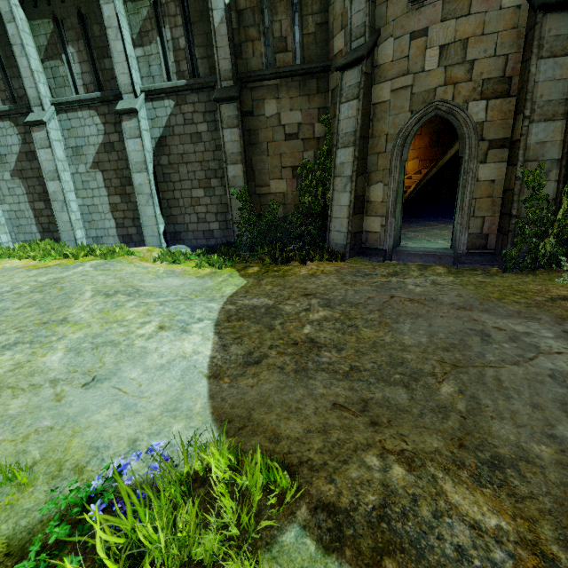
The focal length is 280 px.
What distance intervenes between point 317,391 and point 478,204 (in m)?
6.89

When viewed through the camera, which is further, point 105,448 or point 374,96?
point 374,96

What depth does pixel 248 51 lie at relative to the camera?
9.42 meters

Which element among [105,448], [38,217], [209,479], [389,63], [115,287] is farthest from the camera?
[38,217]

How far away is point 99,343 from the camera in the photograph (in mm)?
4012

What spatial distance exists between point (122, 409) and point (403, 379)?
3227 millimetres

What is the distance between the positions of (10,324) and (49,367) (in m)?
2.15

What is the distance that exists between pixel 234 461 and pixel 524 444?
2.52m

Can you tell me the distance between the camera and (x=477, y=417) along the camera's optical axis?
2836 mm

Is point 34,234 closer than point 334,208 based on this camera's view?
No

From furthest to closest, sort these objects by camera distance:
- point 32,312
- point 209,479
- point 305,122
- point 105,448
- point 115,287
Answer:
point 305,122, point 115,287, point 32,312, point 105,448, point 209,479

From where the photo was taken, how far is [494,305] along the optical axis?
505 centimetres

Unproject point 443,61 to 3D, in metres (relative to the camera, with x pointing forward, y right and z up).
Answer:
(6.75, 3.78, 5.28)

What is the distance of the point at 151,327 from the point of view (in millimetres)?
4430

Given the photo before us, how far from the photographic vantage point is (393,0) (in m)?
7.02

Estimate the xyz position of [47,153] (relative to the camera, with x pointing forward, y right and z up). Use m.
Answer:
(10.74, -8.95, 4.95)

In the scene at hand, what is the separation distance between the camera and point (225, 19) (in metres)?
8.85

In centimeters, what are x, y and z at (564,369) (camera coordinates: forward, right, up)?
(339, 335, -102)

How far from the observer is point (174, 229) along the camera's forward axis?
37.3ft

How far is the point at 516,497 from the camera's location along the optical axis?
81.7 inches

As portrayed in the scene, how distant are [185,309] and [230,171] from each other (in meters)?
6.60

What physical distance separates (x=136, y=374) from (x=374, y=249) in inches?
287

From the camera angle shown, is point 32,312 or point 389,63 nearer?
point 32,312
